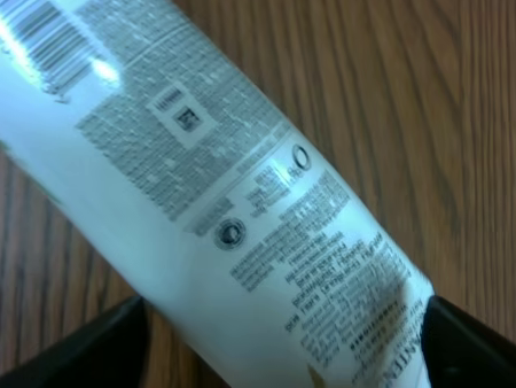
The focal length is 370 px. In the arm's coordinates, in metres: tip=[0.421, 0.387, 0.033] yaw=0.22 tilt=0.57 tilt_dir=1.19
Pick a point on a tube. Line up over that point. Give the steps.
Tube: at (255, 307)
Going straight down, the gripper lands at: (282, 316)
Gap right in the image: about -0.009 m
Gap up in the image: about 0.005 m
Image right, in the arm's axes = (cos(yaw), sin(yaw)) = (cos(0.22), sin(0.22)) = (0.976, 0.218)
Image up, in the arm's axes = (-sin(yaw), cos(yaw)) = (-0.218, 0.976)
Move = gap right * image right + gap up * image up = -0.009 * (0.976, 0.218) + 0.005 * (-0.218, 0.976) = (-0.010, 0.003) m
Goal = tip + move = (0.421, 0.387) + (-0.010, 0.003) = (0.411, 0.390) m
Distance to move = sqrt((-0.010)^2 + 0.003^2) = 0.010 m
Lined up before the move (within 0.02 m)? 0.010 < 0.02, so yes
